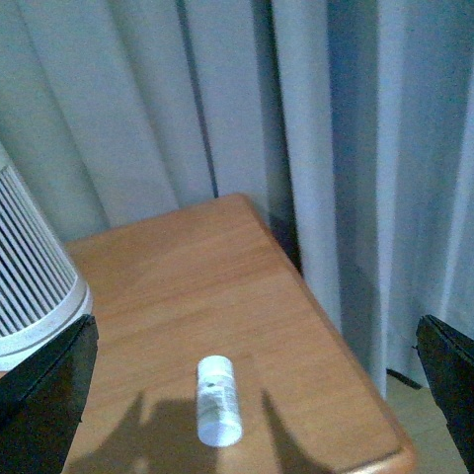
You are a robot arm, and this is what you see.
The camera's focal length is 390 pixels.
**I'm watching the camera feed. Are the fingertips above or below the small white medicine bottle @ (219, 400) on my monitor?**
Above.

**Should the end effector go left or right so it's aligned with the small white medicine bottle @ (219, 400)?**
Left.

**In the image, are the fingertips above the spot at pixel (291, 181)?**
No.

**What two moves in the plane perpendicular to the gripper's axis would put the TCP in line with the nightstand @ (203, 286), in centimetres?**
2.8 centimetres left, then 17.1 centimetres down.

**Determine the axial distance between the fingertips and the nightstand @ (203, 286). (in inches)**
9.8 inches.

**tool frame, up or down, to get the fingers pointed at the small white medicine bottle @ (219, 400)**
Down.

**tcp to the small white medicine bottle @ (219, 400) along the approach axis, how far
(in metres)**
0.096 metres.

